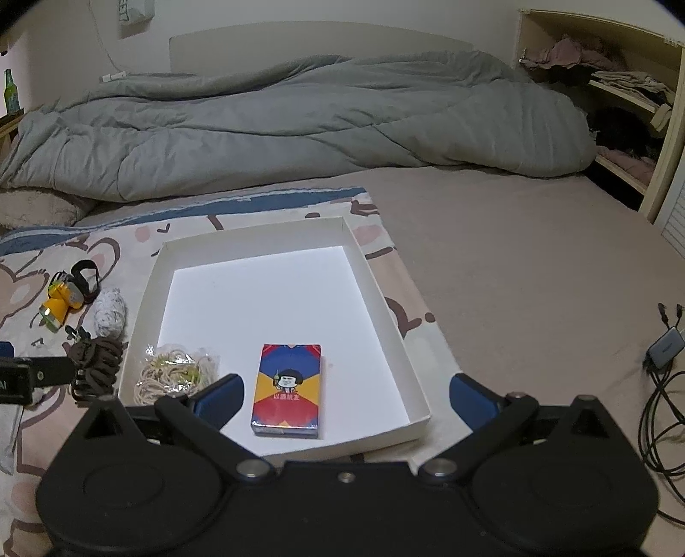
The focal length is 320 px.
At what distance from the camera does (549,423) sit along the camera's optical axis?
7.4 centimetres

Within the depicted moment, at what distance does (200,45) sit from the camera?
2.573 feet

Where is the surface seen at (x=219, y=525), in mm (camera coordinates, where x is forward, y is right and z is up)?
(39, -21, -37)

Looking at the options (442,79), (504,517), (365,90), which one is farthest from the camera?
(442,79)

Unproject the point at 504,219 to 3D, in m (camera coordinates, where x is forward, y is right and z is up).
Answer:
(0.594, 0.322, 0.163)

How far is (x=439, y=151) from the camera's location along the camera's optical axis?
723 millimetres

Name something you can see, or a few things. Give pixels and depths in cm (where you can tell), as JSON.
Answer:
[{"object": "colourful card deck", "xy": [287, 390], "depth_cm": 28.4}, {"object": "white shallow box", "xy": [299, 300], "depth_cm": 40.4}, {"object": "adapter", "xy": [664, 356]}, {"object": "yellow headlamp", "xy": [64, 300]}]

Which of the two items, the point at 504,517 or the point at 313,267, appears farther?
the point at 313,267

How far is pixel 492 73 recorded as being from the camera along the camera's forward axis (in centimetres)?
86.5

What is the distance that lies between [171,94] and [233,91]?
0.646 ft

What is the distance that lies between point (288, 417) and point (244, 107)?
71.3 cm

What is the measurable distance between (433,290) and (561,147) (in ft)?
2.519

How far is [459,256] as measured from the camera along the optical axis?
0.499 metres

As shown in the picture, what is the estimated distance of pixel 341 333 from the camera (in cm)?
36.7

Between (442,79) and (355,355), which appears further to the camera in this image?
(442,79)

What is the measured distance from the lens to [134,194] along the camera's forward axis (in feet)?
1.961

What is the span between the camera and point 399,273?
412mm

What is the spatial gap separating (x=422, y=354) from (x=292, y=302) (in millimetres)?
174
